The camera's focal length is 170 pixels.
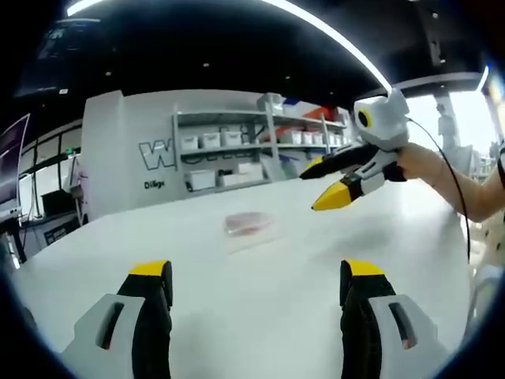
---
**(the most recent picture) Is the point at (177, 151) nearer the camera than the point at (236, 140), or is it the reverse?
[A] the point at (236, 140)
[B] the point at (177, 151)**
[B] the point at (177, 151)

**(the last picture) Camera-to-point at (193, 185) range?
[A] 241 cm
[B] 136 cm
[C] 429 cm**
[A] 241 cm

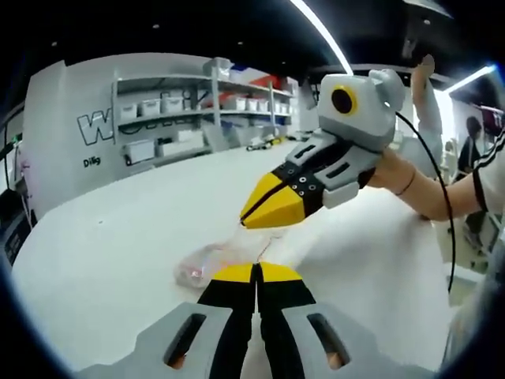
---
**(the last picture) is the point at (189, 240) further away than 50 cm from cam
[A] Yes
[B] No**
[B] No

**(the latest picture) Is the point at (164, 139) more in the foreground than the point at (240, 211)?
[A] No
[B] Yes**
[A] No

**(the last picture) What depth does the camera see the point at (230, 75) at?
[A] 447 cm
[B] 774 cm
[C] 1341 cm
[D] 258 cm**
[D] 258 cm

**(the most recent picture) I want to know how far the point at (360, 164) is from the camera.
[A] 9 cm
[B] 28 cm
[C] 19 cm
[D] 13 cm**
[D] 13 cm

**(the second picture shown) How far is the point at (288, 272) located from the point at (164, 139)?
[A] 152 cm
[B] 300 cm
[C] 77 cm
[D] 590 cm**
[B] 300 cm

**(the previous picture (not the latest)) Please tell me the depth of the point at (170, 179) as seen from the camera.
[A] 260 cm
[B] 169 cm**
[A] 260 cm

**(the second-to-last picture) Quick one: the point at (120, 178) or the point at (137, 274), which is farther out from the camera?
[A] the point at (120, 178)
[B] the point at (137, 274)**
[A] the point at (120, 178)

